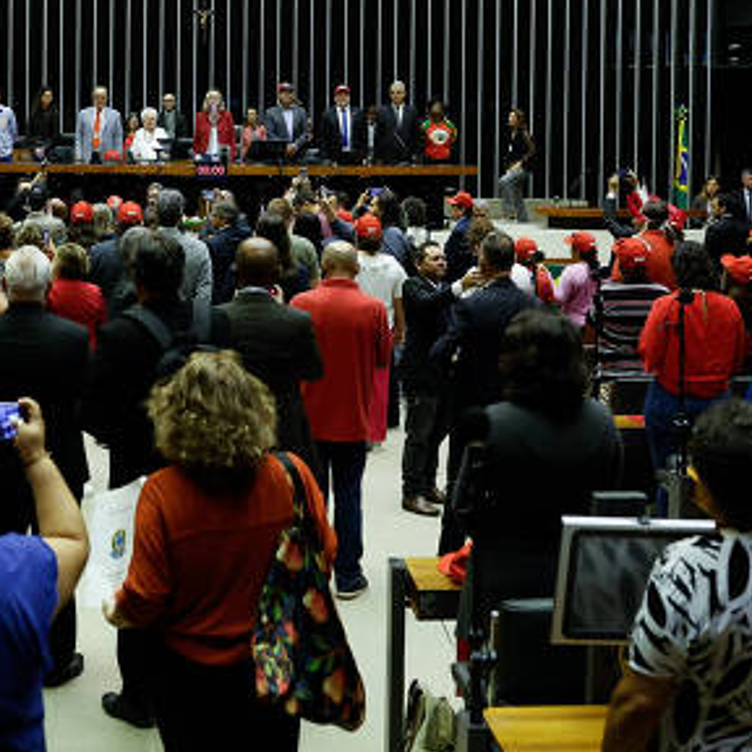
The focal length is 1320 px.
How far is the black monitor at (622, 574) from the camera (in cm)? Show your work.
Edge pixels: (561, 526), (711, 526)
Real size ≈ 30.3 cm
Apparent size = 711 - 561 = 150 px
Depth = focal length · real size / apparent size = 1320 · 30.3 / 150 = 266.6 cm
